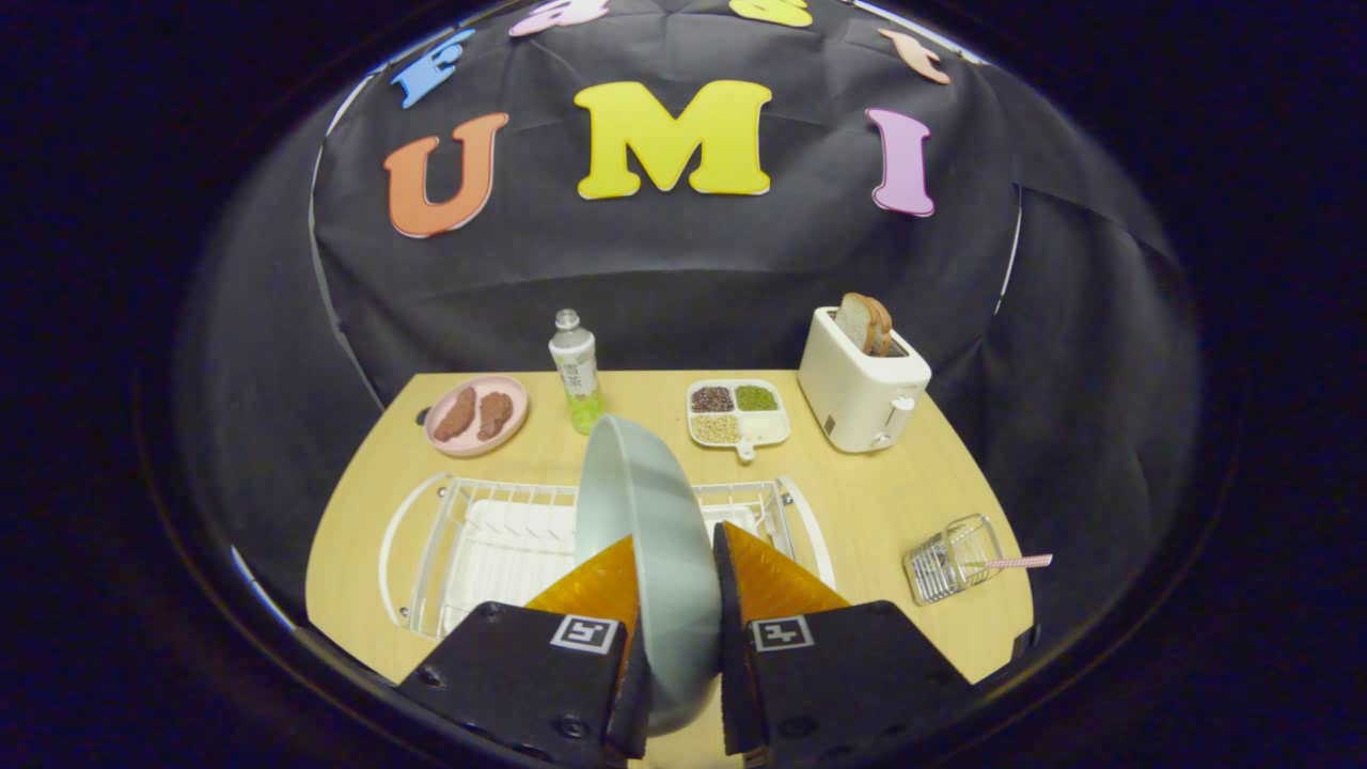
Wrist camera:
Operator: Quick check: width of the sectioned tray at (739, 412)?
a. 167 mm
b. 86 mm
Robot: a
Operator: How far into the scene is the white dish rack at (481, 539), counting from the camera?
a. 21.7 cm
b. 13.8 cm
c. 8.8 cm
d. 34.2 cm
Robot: d
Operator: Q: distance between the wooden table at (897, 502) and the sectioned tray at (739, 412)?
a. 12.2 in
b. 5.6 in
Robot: a
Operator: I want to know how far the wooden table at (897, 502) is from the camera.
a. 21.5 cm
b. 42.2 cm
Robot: b
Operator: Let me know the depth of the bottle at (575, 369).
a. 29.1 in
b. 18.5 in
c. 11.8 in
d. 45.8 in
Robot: b
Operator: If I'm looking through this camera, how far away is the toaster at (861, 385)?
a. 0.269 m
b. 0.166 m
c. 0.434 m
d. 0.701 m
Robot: c
